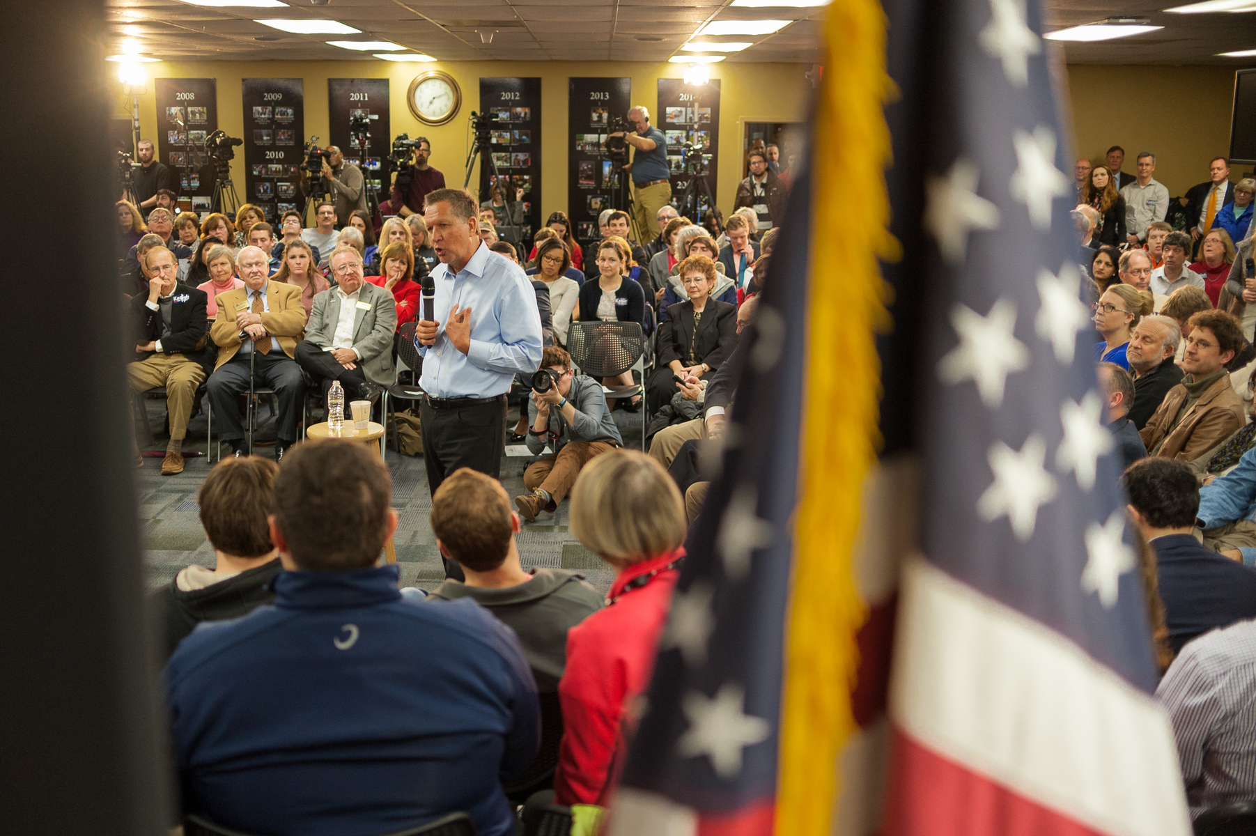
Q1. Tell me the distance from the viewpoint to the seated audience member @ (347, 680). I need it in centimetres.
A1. around 173.8 centimetres

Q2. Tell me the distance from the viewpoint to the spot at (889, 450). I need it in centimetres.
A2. around 116.7 centimetres

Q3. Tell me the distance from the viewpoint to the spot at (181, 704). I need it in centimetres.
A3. around 173.4 centimetres

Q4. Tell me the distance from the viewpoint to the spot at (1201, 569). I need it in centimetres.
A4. around 223.2 centimetres

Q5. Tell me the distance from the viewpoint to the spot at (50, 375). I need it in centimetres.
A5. around 105.7 centimetres

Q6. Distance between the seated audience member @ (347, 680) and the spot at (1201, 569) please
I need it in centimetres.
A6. around 152.6 centimetres

